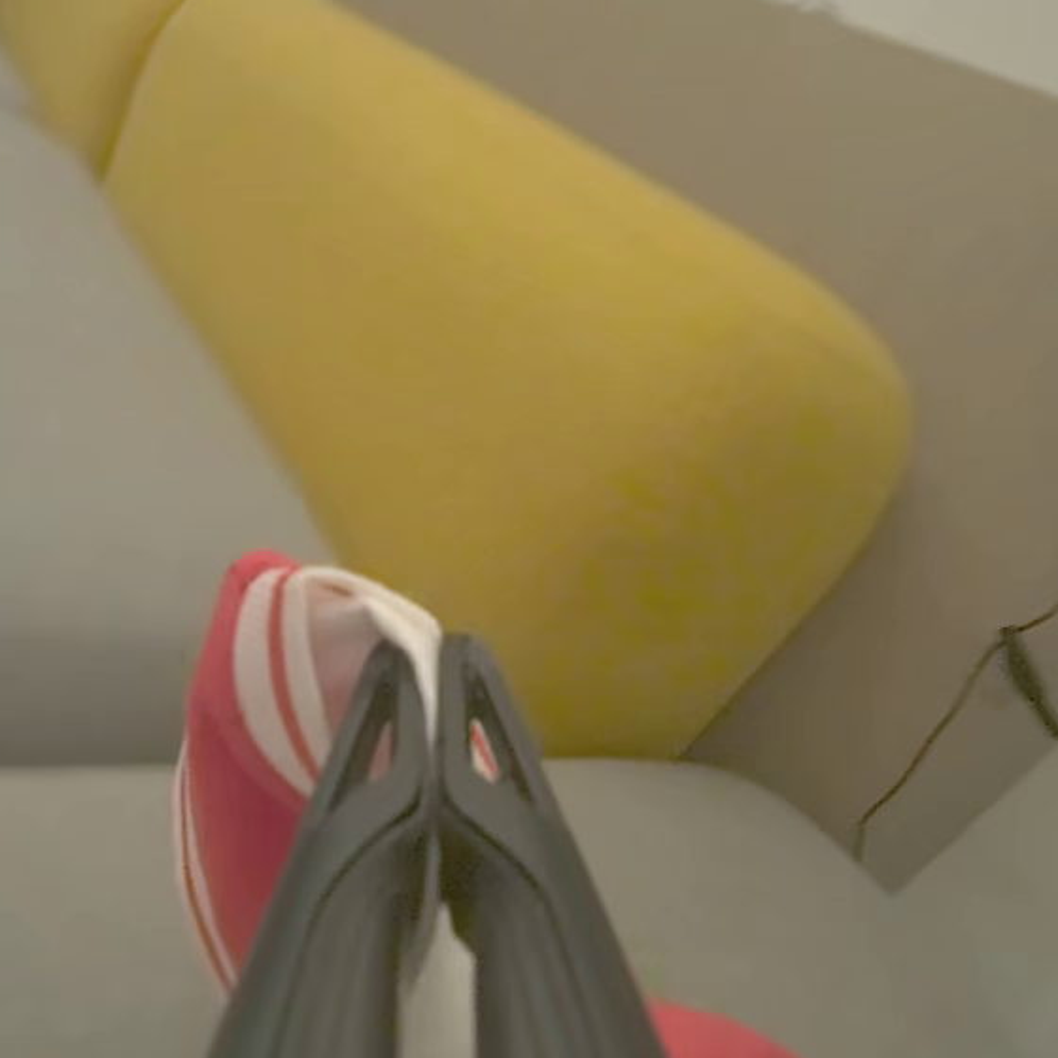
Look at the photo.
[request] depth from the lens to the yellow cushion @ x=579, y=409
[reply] 595 mm
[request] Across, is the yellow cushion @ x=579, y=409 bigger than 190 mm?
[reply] yes
